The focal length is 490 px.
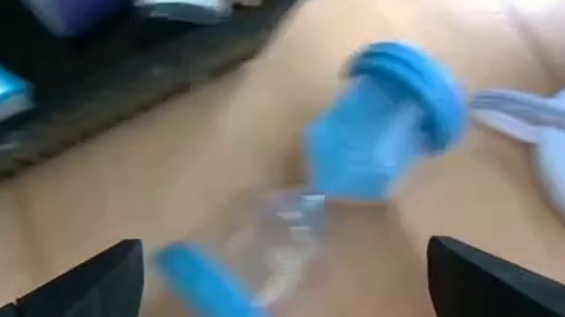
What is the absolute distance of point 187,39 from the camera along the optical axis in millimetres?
131

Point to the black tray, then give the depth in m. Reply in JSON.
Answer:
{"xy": [72, 110], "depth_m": 0.127}

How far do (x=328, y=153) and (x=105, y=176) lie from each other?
0.076 m

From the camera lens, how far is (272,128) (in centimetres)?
18.2

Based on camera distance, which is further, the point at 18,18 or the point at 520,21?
the point at 520,21

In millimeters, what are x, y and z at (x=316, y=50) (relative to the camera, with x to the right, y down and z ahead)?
(13, -43, 197)

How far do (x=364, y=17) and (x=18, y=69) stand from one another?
0.136 meters

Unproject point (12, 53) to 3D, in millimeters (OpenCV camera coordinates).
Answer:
(-99, -38, 173)

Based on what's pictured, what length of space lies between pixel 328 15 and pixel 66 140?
114mm

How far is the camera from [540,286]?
83 mm

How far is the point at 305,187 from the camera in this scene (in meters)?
0.174

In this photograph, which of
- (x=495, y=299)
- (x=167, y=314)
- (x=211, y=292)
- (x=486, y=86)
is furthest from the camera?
(x=486, y=86)

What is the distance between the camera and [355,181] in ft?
0.493

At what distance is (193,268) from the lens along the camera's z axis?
0.399 ft

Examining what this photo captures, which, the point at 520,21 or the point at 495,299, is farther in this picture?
the point at 520,21

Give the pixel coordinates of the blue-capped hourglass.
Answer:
(307, 239)

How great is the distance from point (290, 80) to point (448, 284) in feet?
0.361

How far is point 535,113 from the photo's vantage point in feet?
0.470

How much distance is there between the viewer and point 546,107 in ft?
0.462
